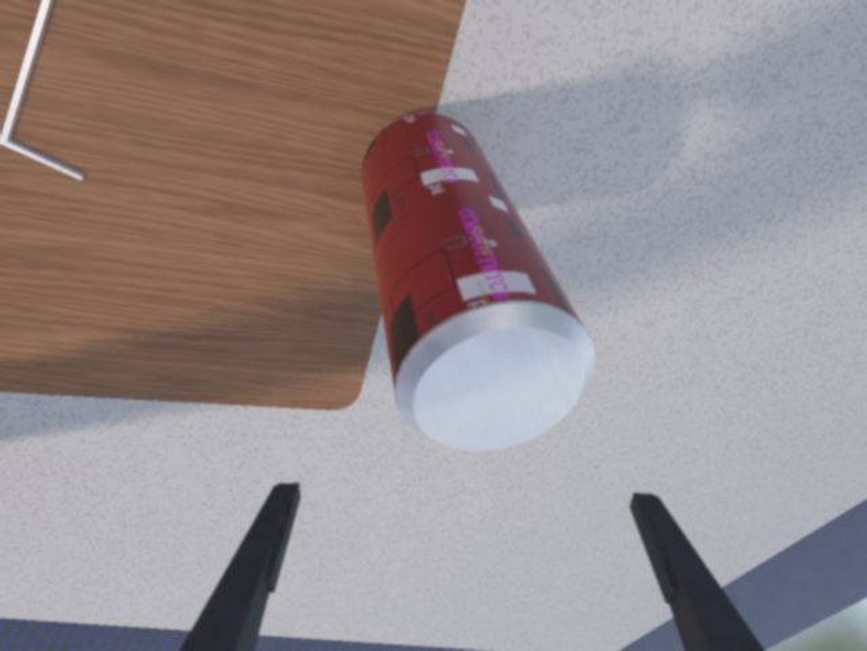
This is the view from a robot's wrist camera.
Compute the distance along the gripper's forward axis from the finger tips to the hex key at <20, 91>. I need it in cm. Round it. 12
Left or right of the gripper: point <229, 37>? left
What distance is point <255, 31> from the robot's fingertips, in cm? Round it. 17
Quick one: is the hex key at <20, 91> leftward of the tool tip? yes
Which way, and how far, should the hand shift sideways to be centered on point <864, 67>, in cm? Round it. 18 right
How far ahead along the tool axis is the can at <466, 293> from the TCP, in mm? 26
